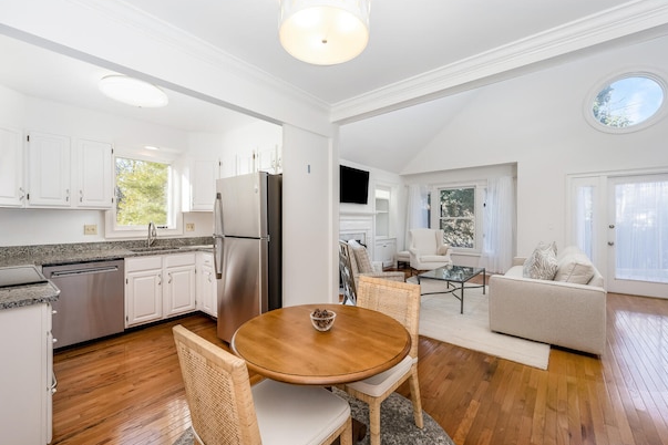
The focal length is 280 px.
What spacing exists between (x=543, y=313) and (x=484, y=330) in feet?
1.98

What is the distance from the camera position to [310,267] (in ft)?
9.77

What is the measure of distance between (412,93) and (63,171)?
3.57 metres

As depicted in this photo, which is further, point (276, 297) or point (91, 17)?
point (276, 297)

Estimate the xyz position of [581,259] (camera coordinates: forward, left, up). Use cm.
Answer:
(311, -266, -40)

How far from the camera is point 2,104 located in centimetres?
242

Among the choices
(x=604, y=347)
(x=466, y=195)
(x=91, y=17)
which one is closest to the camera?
(x=91, y=17)

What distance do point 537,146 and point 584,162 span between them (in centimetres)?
76

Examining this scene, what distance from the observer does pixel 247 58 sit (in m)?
2.14

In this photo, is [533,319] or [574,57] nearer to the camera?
[574,57]

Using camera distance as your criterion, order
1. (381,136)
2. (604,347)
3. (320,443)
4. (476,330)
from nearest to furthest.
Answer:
(320,443), (604,347), (476,330), (381,136)

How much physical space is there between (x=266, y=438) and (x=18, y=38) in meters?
2.22

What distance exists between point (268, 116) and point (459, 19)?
1576mm

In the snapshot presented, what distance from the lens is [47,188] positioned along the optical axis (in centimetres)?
274

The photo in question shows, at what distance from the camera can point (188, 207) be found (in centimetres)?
376

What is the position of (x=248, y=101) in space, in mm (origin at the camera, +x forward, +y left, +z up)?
(2300, 711, 1005)

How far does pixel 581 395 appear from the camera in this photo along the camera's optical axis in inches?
81.4

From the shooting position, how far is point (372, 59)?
2.17 meters

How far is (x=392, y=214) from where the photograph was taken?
7172 mm

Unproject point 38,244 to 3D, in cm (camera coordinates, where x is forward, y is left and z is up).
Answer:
(283, 306, -22)

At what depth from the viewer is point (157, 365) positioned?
7.90 ft

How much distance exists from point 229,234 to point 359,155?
11.8ft

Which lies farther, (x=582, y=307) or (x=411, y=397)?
(x=582, y=307)
